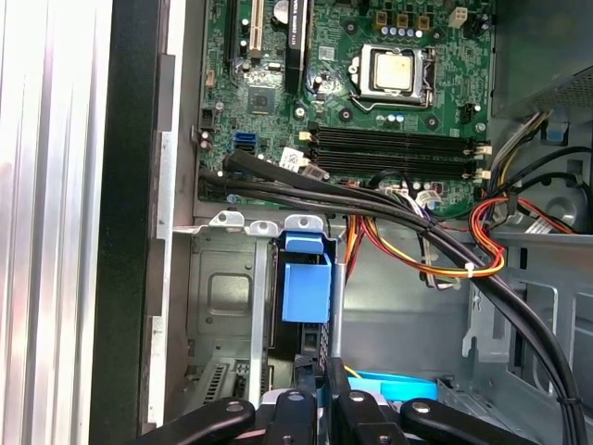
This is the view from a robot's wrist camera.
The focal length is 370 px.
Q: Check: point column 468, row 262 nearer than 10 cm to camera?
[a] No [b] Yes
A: [a] No
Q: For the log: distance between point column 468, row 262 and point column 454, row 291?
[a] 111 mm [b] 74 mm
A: [a] 111 mm
